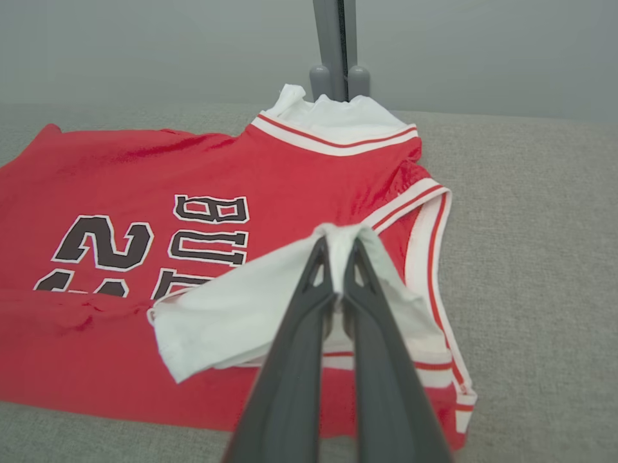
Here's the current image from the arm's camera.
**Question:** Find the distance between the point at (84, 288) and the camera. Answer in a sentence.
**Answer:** That's 23.9 centimetres.

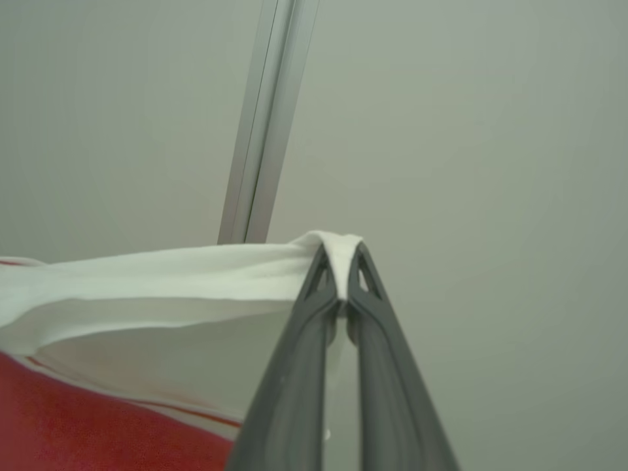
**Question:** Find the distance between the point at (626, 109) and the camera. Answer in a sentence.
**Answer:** That's 38.6 centimetres.

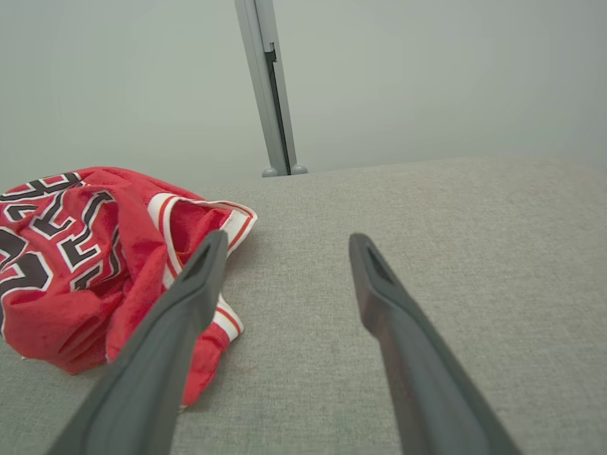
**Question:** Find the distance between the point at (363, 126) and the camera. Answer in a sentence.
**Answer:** That's 65.9 centimetres.

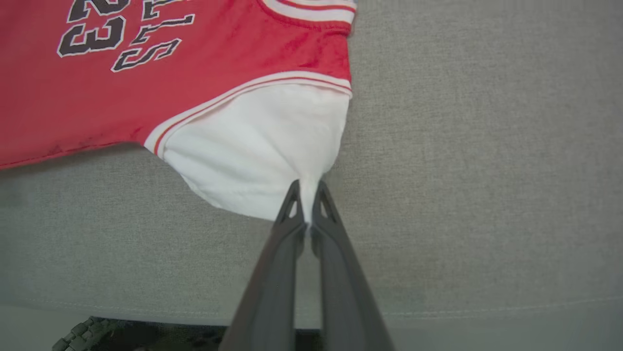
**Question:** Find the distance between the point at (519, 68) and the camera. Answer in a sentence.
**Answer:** That's 18.2 centimetres.

